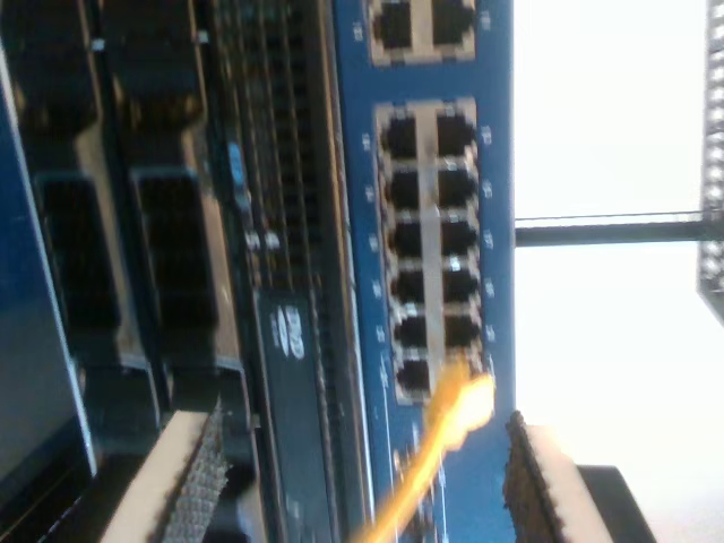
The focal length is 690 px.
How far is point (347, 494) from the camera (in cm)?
20.8
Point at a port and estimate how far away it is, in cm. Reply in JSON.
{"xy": [456, 132], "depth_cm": 17.8}
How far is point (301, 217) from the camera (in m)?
0.18
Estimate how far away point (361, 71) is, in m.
0.17
